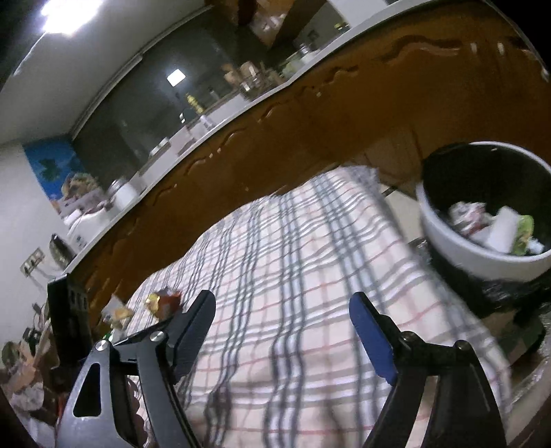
estimated depth of the surface at [345, 219] (cm): 27.8
estimated depth of the surface at [275, 237] (cm): 35.7
estimated depth of the surface at [422, 188] (cm): 18.7
estimated depth of the surface at [387, 240] (cm): 19.5
estimated depth of the surface at [162, 239] (cm): 143.8
estimated depth of the surface at [349, 219] (cm): 27.3
camera range to the surface at [259, 353] (cm): 19.0
